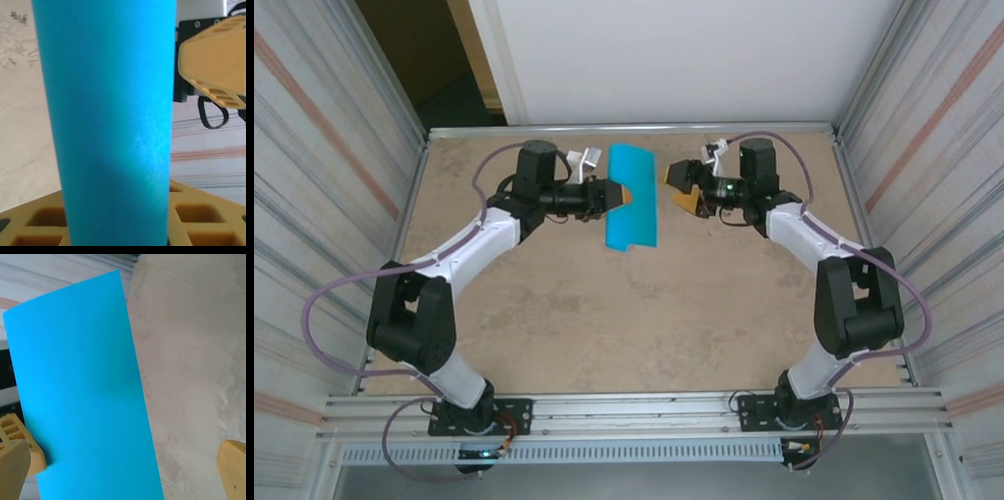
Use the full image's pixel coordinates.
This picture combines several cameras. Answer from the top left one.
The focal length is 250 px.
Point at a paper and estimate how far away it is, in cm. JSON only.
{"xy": [110, 73], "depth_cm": 4.1}
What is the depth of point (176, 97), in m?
0.211
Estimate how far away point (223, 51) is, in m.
0.119
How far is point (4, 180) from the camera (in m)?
0.301
